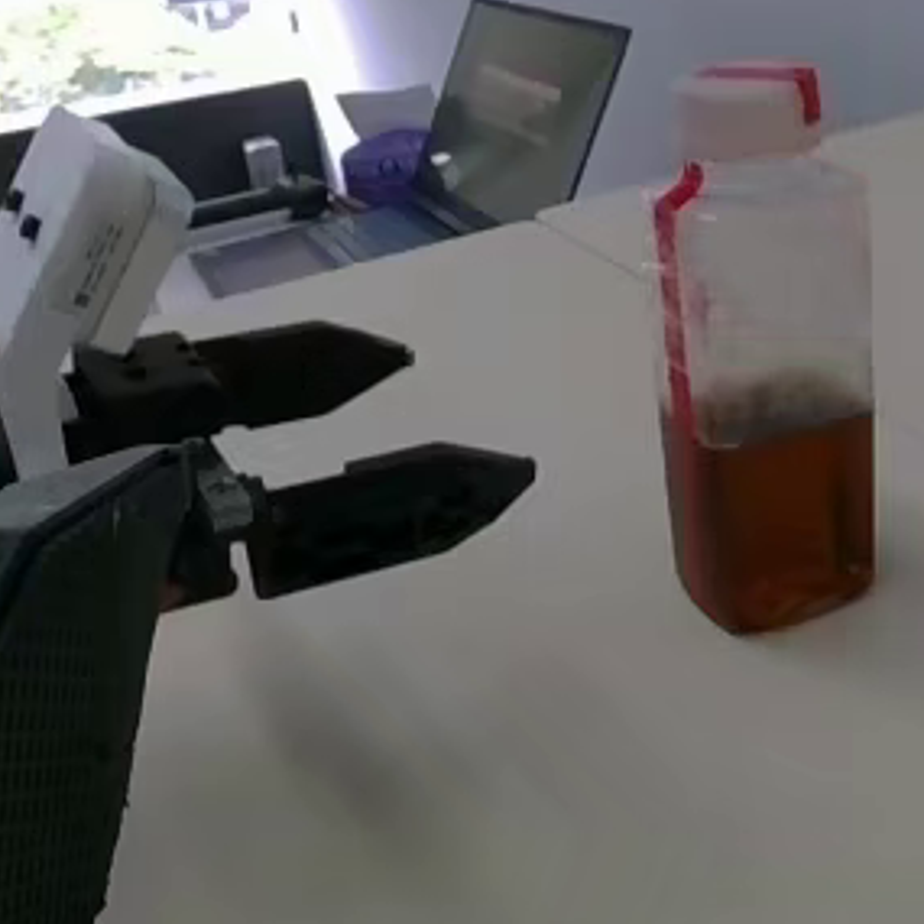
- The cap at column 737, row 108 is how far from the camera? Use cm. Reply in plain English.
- In camera coordinates, the cap at column 737, row 108 has a depth of 33.1 centimetres.
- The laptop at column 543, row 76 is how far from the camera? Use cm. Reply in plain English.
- In camera coordinates, the laptop at column 543, row 76 has a depth of 119.2 centimetres.
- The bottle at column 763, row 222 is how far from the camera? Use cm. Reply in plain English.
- In camera coordinates, the bottle at column 763, row 222 has a depth of 32.4 centimetres.
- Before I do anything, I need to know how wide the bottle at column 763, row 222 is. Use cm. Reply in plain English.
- From the image, the width of the bottle at column 763, row 222 is estimated at 5.8 centimetres.
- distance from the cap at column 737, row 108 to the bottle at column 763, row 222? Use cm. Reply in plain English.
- Measured point to point, the cap at column 737, row 108 and the bottle at column 763, row 222 are 3.1 centimetres apart.
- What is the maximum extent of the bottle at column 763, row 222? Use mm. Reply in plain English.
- End to end, the bottle at column 763, row 222 spans about 159 millimetres.
